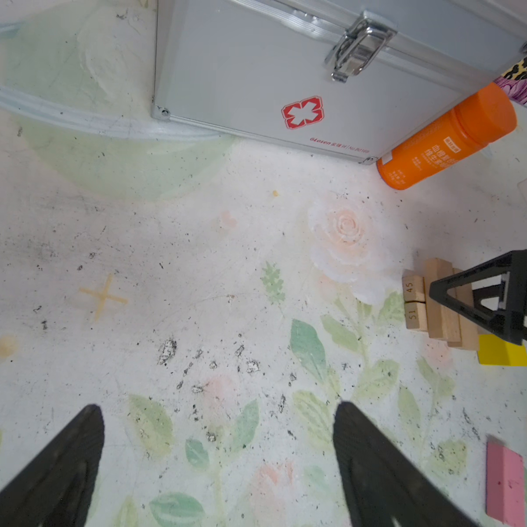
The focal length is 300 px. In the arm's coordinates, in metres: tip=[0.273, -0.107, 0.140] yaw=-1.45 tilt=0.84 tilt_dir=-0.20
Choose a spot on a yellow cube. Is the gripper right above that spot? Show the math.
Yellow cube: pixel (496, 354)
Going straight down, the gripper lands at: (157, 389)
Gap right in the picture ≈ 0.352 m
Gap up in the picture ≈ 0.020 m
Picture right, in the arm's axes = (cos(yaw), sin(yaw)) = (cos(-1.45), sin(-1.45)) = (0.121, -0.993)
Picture up, in the arm's axes = (-sin(yaw), cos(yaw)) = (0.993, 0.121)
Move = gap right × picture right + gap up × picture up = 0.352 × (0.121, -0.993) + 0.020 × (0.993, 0.121) = (0.062, -0.347) m
Goal = tip + move = (0.273, -0.107) + (0.062, -0.347) = (0.335, -0.454) m
Distance to move = √(0.062² + (-0.347)²) = 0.352 m
Lined up (within 0.02 m)? 0.352 ≥ 0.02, so no
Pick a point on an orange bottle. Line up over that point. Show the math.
Orange bottle: pixel (478, 121)
Going straight down, the gripper lands at: (157, 389)
Gap right in the picture ≈ 0.251 m
Gap up in the picture ≈ 0.200 m
Picture right, in the arm's axes = (cos(yaw), sin(yaw)) = (cos(-1.45), sin(-1.45)) = (0.121, -0.993)
Picture up, in the arm's axes = (-sin(yaw), cos(yaw)) = (0.993, 0.121)
Move = gap right × picture right + gap up × picture up = 0.251 × (0.121, -0.993) + 0.200 × (0.993, 0.121) = (0.229, -0.225) m
Goal = tip + move = (0.273, -0.107) + (0.229, -0.225) = (0.502, -0.332) m
Distance to move = √(0.229² + (-0.225)²) = 0.321 m
Lined up to begin with (within 0.02 m)? 0.321 ≥ 0.02, so no
